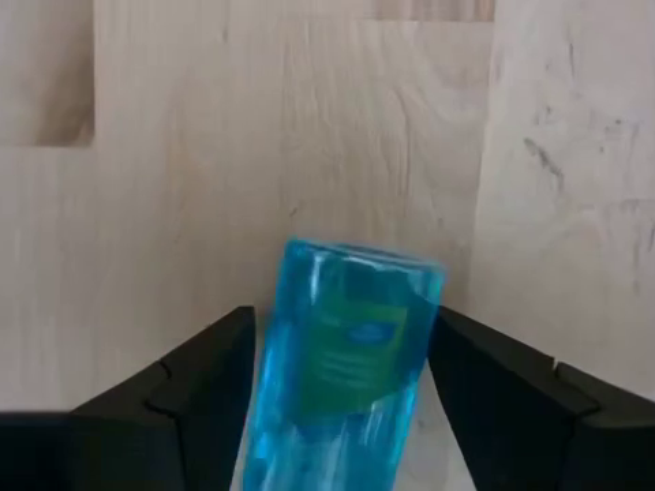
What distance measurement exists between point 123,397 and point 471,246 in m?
0.079

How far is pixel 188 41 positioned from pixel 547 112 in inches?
3.13

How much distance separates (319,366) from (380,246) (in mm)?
30

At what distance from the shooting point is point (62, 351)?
4.03 inches

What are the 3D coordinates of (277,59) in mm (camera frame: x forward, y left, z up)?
(94, 11, 40)

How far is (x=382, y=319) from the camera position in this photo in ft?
0.302

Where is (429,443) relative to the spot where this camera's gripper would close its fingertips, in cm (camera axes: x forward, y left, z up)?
(0.2, -2.2, -3.1)

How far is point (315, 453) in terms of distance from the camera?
9.5cm

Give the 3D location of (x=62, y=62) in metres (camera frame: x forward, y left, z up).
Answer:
(0.091, 0.058, 0.040)

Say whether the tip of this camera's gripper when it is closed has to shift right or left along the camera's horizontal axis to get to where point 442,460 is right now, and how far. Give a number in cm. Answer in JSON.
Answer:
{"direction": "right", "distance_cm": 2.6}

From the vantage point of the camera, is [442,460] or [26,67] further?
[442,460]

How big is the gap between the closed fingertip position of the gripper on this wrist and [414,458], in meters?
0.040

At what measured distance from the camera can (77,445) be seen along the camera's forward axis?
3.4 centimetres

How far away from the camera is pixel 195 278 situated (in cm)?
10.1

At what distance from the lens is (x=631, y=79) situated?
100 mm

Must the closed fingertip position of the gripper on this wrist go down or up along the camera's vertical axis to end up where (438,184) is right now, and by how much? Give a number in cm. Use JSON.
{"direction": "up", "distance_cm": 3.3}

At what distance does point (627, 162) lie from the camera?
103 millimetres

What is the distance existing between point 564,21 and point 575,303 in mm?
63

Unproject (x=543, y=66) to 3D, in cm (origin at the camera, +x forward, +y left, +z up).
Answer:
(9.8, -4.7, 3.9)

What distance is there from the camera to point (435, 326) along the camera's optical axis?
0.103 metres

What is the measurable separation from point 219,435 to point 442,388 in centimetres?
5.0

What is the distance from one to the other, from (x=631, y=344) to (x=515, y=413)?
0.057m

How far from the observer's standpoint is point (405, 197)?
3.98 inches
